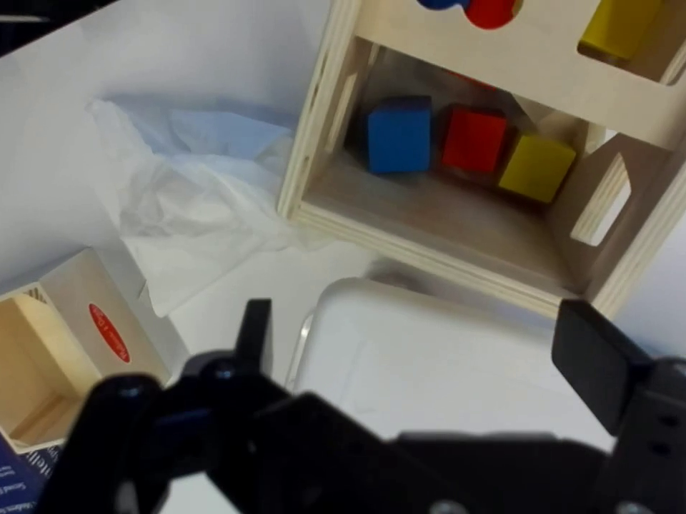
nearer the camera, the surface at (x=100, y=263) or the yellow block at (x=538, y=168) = yellow block at (x=538, y=168)
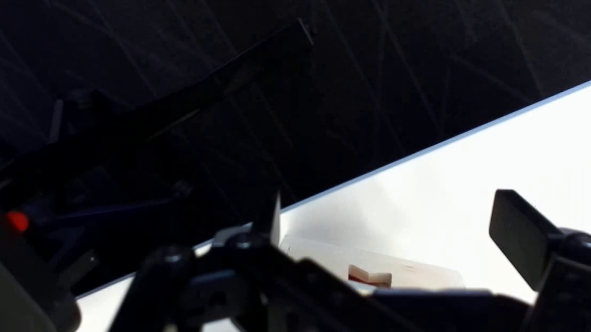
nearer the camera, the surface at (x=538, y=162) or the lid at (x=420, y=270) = surface at (x=538, y=162)
